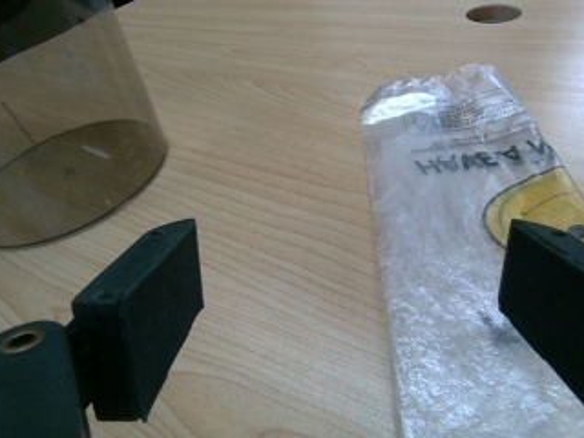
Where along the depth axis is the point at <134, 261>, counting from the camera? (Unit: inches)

The camera is 3.1 in from the point at <134, 261>.

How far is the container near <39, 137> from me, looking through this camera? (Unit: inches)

I'd say 8.3 in.

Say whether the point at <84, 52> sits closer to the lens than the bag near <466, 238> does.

No

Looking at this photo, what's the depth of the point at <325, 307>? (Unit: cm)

About 17.5 cm.

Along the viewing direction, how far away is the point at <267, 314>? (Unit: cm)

I'd say 17.9 cm.

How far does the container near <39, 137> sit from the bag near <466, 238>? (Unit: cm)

Roughly 22.1 cm.

